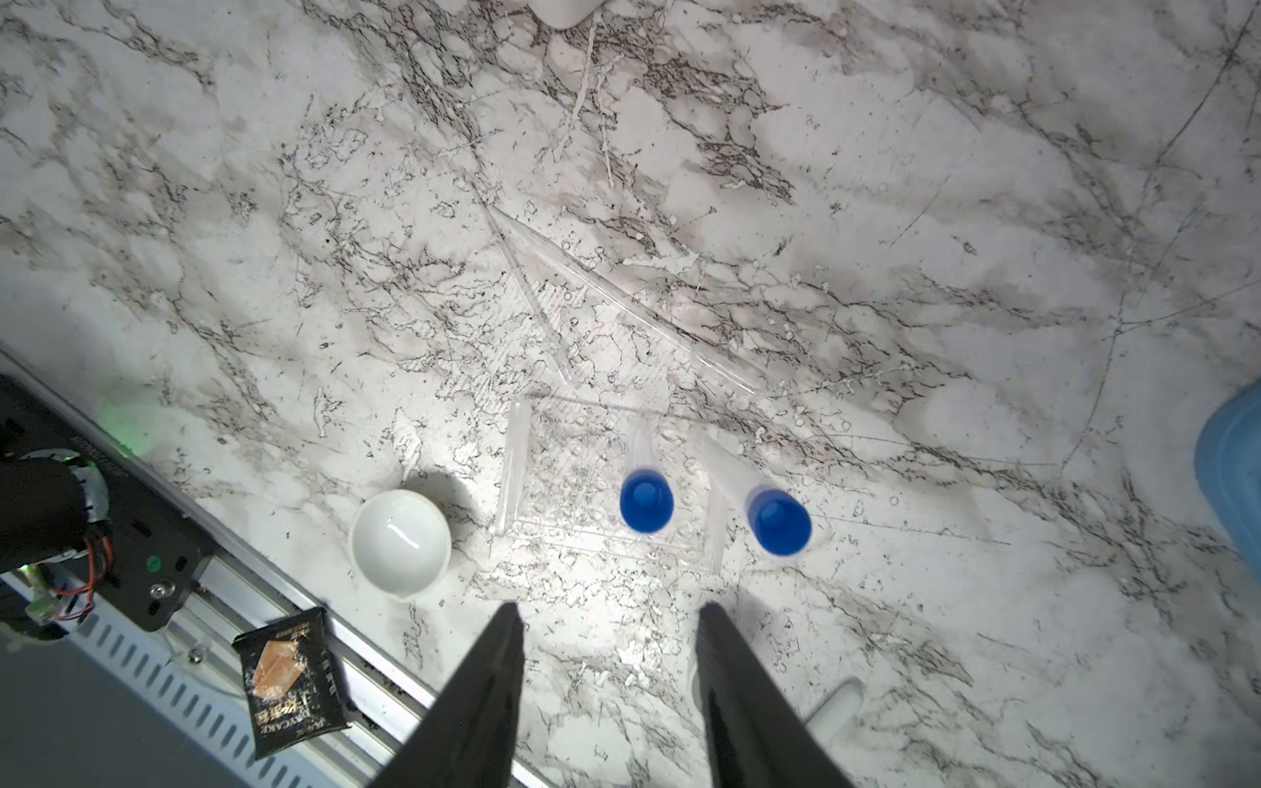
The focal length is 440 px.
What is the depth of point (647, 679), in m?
0.290
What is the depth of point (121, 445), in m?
0.308
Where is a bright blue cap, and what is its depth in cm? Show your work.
Position in the image: (645, 490)
Edges: (620, 501), (672, 501)
Span in pixels = 672 − 620 = 52 px
Physical span ≈ 1.5 cm
Depth = focal length × physical span ÷ span in pixels = 440 × 1.5 ÷ 52 = 12.7 cm
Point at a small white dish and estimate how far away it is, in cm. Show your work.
Position in the image: (400, 534)
Edges: (356, 515), (445, 569)
Span in pixels = √((445 − 356)² + (569 − 515)²) = 104 px
Physical span ≈ 6.4 cm
Depth = focal length × physical span ÷ span in pixels = 440 × 6.4 ÷ 104 = 27.1 cm
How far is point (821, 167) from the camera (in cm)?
27.8
